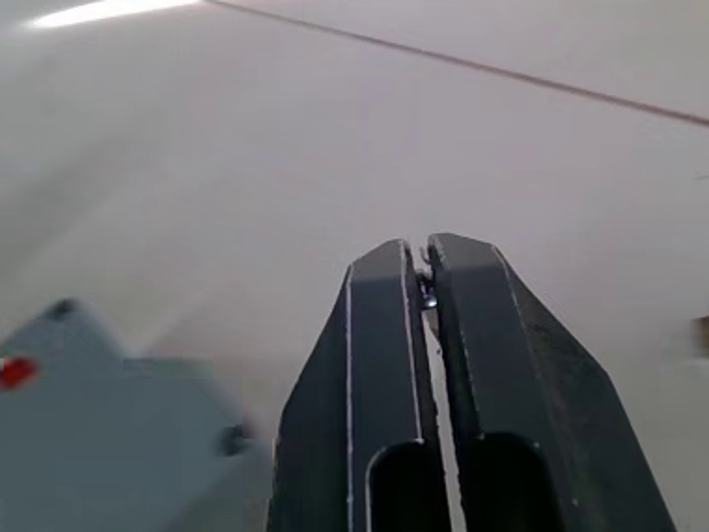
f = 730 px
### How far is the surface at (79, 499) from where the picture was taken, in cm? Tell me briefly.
The camera sees the surface at (79, 499) at a depth of 13.3 cm.

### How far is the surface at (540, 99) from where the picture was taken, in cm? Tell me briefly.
The camera sees the surface at (540, 99) at a depth of 29.4 cm.

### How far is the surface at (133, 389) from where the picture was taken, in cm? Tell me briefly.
The camera sees the surface at (133, 389) at a depth of 15.0 cm.

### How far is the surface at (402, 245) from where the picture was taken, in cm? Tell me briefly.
The camera sees the surface at (402, 245) at a depth of 9.6 cm.

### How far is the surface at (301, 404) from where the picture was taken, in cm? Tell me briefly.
The camera sees the surface at (301, 404) at a depth of 7.2 cm.

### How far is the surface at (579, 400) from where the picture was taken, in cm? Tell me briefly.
The camera sees the surface at (579, 400) at a depth of 6.8 cm.

